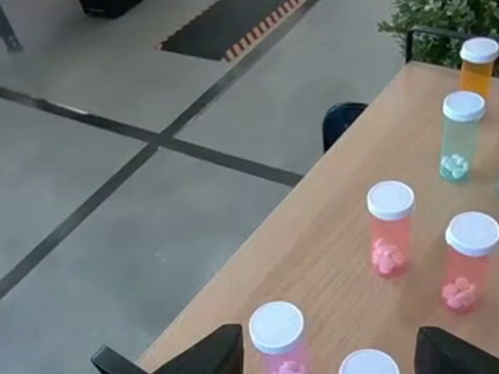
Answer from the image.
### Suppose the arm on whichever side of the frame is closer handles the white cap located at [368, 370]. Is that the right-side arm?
yes

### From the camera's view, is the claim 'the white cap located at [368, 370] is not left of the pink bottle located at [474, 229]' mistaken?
yes

